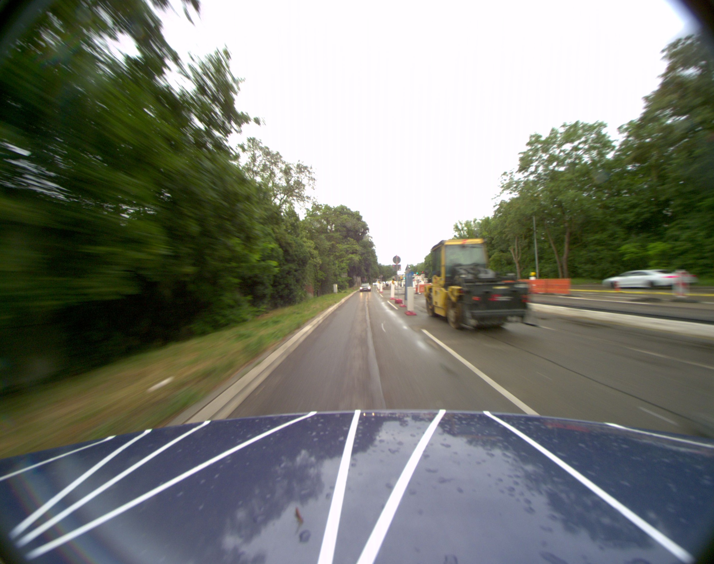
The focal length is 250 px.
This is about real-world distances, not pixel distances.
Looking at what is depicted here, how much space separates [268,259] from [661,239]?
1393 inches

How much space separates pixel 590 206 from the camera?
23244 millimetres

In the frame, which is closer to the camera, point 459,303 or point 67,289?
point 67,289

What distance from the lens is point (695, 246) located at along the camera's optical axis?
61.8ft

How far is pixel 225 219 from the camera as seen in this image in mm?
6757

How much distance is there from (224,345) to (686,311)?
50.9 feet

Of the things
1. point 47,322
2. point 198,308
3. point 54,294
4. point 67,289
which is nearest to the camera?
point 47,322

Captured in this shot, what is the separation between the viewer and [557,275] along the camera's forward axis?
33.7 metres

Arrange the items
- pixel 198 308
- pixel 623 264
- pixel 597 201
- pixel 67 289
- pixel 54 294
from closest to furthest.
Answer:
pixel 54 294
pixel 67 289
pixel 198 308
pixel 623 264
pixel 597 201

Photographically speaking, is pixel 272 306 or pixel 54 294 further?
pixel 272 306

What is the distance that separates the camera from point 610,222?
85.4ft

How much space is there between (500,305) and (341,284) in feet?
128

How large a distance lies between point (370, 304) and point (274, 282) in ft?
22.4

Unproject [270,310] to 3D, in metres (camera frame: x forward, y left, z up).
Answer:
(16.34, 5.74, -1.68)

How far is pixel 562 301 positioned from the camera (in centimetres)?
1389

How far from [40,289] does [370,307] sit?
14.1 m

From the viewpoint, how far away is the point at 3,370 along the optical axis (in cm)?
526

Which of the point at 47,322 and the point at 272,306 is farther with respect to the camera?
the point at 272,306

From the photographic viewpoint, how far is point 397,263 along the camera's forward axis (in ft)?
57.6

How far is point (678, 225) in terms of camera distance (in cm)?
2041

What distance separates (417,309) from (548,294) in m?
10.2

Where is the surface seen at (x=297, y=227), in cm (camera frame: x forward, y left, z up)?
(2855, 693, 651)

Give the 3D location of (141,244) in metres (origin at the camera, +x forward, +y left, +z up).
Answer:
(4.04, 3.50, 0.65)
